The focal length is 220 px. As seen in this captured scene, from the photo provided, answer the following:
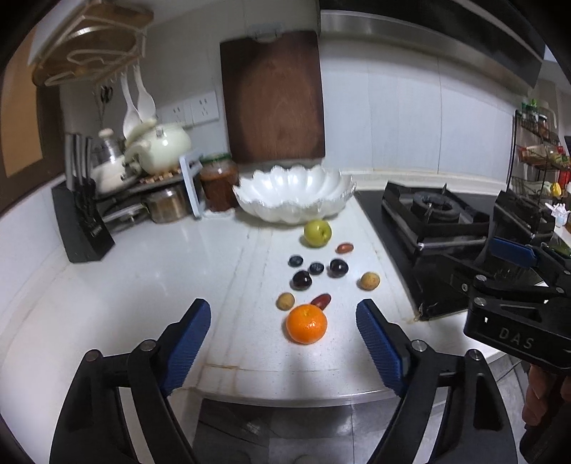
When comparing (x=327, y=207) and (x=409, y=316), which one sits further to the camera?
(x=327, y=207)

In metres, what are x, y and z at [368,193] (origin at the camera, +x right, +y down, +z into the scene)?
(0.238, -0.136, 0.565)

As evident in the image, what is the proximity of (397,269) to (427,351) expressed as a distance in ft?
0.91

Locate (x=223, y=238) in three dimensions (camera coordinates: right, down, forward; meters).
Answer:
(-0.121, -0.007, 0.441)

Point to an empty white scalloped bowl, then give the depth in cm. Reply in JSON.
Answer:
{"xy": [296, 194], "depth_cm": 58.9}

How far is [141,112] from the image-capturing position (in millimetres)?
444

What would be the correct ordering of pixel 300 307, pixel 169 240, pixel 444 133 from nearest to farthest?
pixel 300 307, pixel 169 240, pixel 444 133

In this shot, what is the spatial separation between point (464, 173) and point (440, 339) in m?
0.71

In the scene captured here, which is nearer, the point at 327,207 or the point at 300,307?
the point at 300,307

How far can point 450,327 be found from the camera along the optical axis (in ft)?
0.67

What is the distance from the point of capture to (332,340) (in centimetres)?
22.6

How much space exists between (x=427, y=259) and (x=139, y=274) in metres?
0.53

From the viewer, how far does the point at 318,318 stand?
22.1 centimetres

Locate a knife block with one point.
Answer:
(82, 228)

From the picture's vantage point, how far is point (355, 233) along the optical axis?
411mm

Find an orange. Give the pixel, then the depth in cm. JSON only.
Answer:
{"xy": [306, 323], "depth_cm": 21.6}

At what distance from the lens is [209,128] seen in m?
0.57

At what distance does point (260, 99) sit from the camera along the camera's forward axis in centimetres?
49.4

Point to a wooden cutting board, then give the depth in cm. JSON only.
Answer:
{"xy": [273, 96], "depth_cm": 48.9}

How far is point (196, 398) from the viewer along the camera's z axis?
183mm

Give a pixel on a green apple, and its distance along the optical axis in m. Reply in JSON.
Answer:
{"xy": [318, 233], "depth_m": 0.361}

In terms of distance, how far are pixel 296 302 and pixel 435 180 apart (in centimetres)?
64.9

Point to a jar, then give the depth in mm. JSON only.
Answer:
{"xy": [218, 185], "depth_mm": 503}
